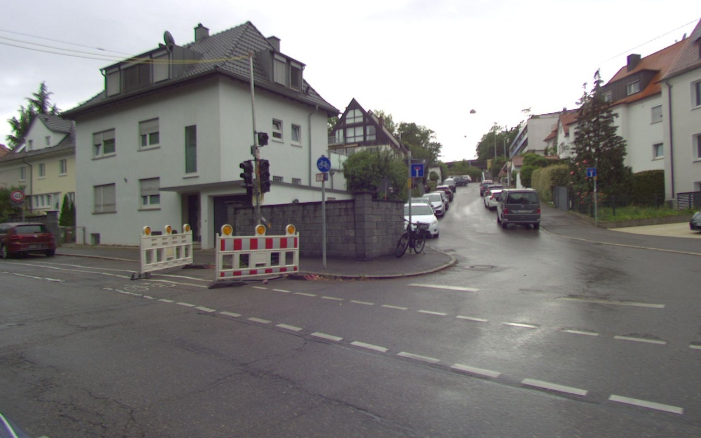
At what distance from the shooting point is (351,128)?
66.2 m

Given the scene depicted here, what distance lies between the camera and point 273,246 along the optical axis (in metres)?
10.7

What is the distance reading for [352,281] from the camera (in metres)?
9.89

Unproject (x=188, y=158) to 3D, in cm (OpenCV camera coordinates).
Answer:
(-771, -281, 2186)

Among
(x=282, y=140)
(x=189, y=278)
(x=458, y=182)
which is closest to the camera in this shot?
(x=189, y=278)

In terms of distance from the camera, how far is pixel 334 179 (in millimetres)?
27402

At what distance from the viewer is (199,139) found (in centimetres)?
2099

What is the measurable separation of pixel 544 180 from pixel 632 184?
1028 centimetres

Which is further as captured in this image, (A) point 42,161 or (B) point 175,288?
(A) point 42,161

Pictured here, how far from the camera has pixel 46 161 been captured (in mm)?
41285

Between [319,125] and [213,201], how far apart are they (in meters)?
9.01

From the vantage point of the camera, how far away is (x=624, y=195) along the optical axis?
81.9 feet

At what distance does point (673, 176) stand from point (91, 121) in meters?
34.5

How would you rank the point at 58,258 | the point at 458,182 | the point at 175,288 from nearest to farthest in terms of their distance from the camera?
the point at 175,288 → the point at 58,258 → the point at 458,182

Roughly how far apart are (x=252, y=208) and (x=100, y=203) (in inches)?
574

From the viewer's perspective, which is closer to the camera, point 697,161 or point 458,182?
point 697,161

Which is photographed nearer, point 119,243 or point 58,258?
point 58,258

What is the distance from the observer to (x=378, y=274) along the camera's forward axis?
10.5m

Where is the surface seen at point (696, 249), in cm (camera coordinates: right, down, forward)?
(1002, 86, 1262)

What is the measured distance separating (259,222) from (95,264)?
20.7ft

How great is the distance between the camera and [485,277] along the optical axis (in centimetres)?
986

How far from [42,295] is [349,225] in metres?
7.31

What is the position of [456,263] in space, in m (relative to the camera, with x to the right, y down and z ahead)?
(2.95, 1.20, 12.36)
